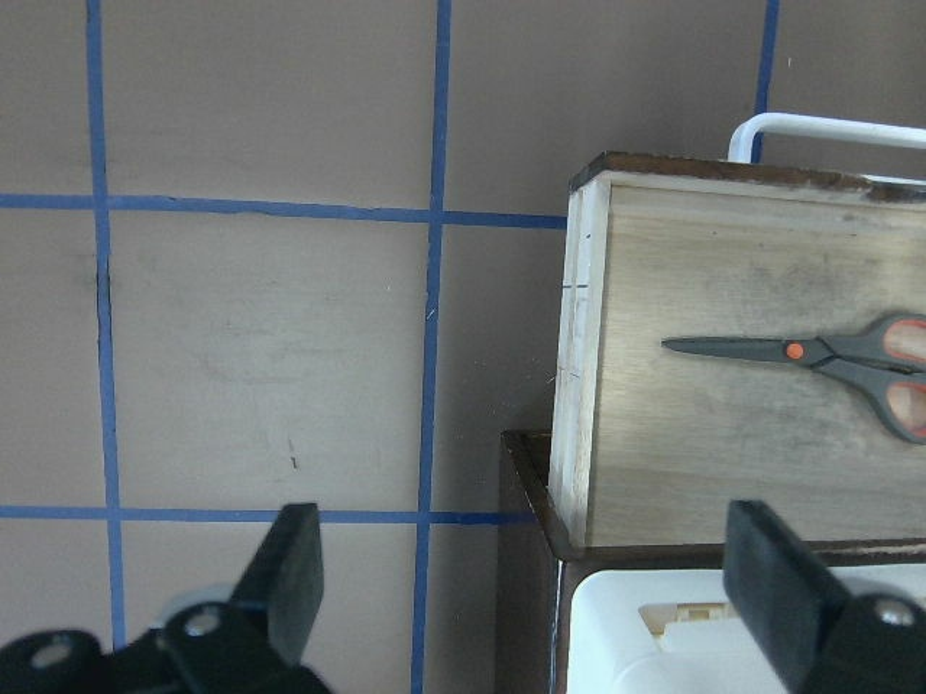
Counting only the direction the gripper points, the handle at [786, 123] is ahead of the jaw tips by 24.0 centimeters.
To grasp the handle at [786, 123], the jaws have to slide right.
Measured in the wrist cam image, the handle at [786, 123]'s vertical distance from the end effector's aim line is 11.4 centimeters up.
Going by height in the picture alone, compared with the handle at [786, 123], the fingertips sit lower.
